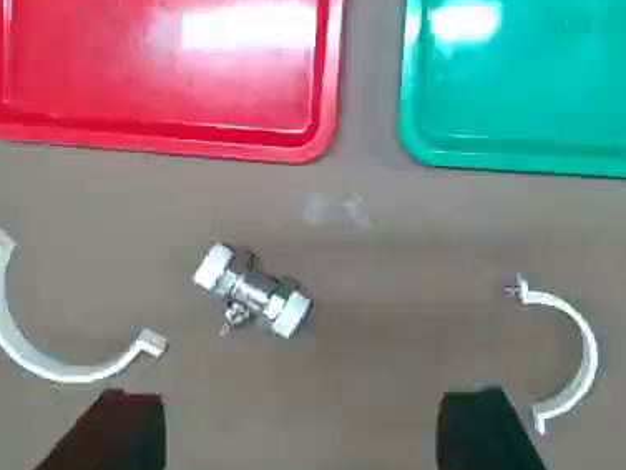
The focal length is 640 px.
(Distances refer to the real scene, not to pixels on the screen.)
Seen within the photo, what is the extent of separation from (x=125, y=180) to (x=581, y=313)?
445 millimetres

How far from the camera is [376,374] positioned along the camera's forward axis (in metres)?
0.623

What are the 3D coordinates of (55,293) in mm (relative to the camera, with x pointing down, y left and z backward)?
(55, 247, -635)

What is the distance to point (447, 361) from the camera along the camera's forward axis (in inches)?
24.17

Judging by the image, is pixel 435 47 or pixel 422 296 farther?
pixel 422 296

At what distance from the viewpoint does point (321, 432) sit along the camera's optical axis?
0.639 m

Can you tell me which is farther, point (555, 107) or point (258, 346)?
point (258, 346)

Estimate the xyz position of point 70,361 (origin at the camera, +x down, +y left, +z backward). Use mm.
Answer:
(123, 236, -647)

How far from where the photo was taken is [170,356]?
2.089ft

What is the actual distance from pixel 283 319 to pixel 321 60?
0.764ft

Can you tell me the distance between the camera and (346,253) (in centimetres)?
60.3

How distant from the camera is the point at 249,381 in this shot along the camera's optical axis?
635 mm

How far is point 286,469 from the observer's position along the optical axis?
2.130 ft

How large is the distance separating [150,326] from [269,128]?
0.223 metres

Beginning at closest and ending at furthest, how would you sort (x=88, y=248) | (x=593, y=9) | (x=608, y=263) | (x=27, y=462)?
(x=593, y=9)
(x=608, y=263)
(x=88, y=248)
(x=27, y=462)

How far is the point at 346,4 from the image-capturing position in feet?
1.837

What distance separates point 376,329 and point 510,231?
156 mm

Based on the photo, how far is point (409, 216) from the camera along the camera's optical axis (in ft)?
1.939

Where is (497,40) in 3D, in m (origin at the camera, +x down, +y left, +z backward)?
(-0.172, -0.164, -0.553)

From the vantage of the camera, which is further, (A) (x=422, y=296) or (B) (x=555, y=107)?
(A) (x=422, y=296)

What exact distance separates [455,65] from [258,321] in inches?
11.62

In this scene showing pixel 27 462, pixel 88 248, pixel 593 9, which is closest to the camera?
pixel 593 9

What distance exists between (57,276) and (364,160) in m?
0.315
